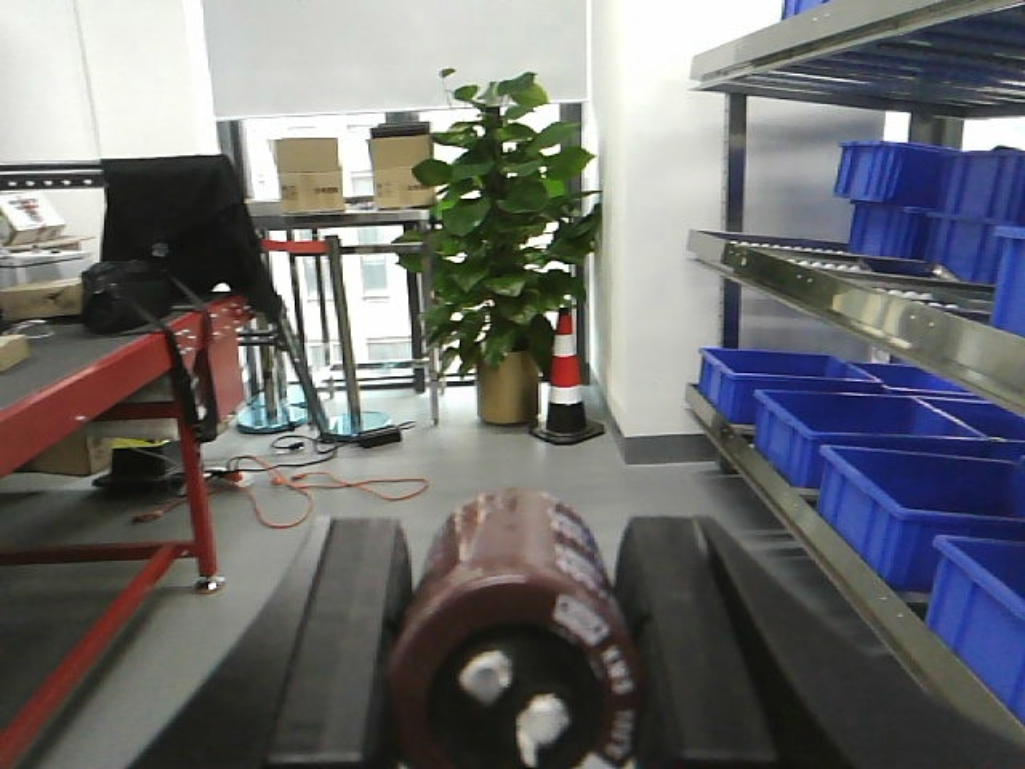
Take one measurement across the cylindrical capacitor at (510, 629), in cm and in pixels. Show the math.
True size ≈ 2.5 cm
Edge pixels: (401, 629), (625, 629)
Apparent size = 625 - 401 = 224 px
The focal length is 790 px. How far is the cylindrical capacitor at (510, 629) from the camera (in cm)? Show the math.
Distance = focal length × true size / apparent size = 790 × 2.5 / 224 = 8.8 cm
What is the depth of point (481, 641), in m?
0.087
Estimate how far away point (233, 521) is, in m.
2.392
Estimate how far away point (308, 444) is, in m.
3.138
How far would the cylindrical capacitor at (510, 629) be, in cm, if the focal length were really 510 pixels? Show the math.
Distance = focal length × true size / apparent size = 510 × 2.5 / 224 = 5.7 cm
